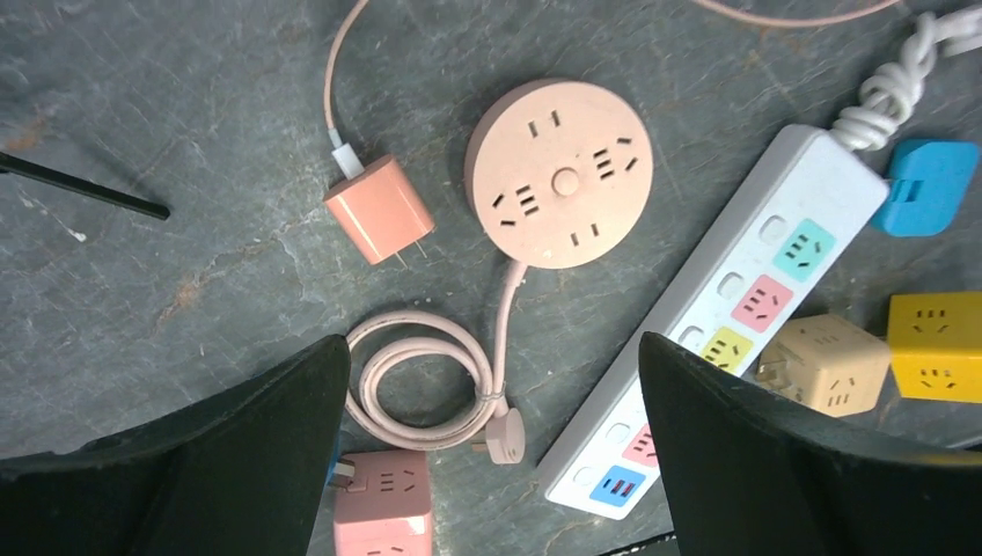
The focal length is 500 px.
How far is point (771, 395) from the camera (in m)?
0.094
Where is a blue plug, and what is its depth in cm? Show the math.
Pixel: (932, 167)
Endpoints: (908, 237), (941, 141)
Size in pixels = sqrt((941 - 908)^2 + (237 - 141)^2) = 102 px
True size ≈ 6.4 cm
Depth = focal length * true size / size in pixels = 500 * 6.4 / 102 = 31.4 cm
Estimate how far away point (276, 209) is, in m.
0.270
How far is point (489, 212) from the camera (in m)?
0.265
